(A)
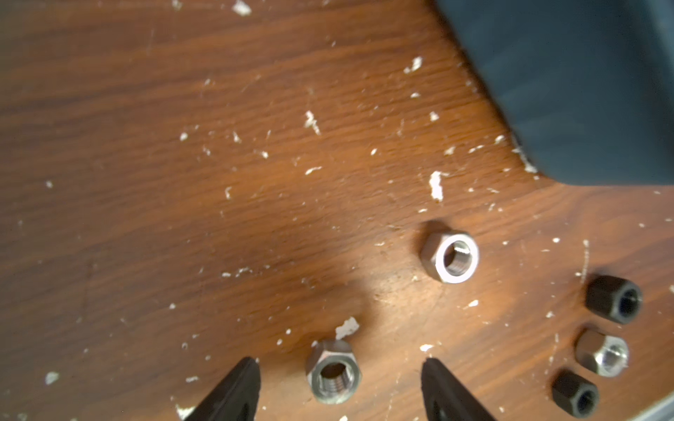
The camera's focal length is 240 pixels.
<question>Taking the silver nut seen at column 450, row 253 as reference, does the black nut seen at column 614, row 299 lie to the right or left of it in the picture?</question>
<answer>right</answer>
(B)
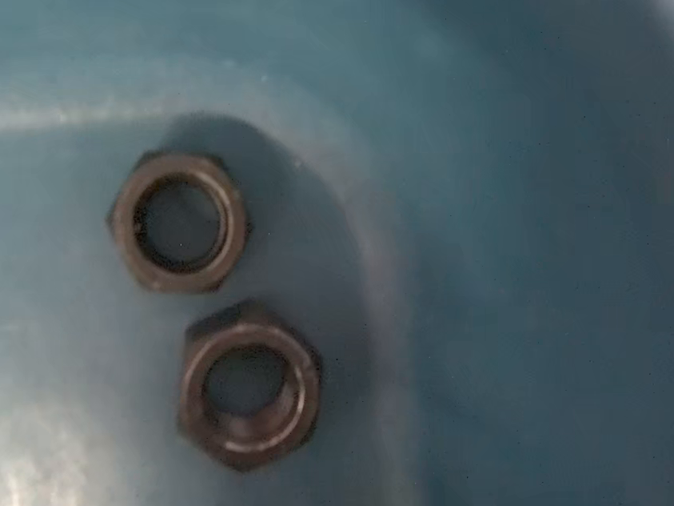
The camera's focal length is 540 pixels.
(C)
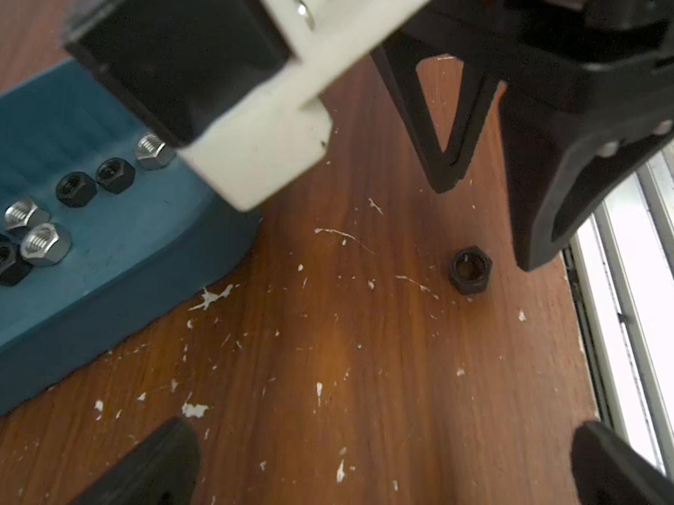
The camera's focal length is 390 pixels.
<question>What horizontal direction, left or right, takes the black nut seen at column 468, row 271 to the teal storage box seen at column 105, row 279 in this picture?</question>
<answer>left</answer>
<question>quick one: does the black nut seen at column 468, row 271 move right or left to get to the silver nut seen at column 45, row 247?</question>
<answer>left</answer>
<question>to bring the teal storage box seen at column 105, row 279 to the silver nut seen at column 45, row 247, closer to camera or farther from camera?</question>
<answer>farther</answer>
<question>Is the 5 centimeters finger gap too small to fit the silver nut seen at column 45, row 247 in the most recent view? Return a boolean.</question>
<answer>false</answer>
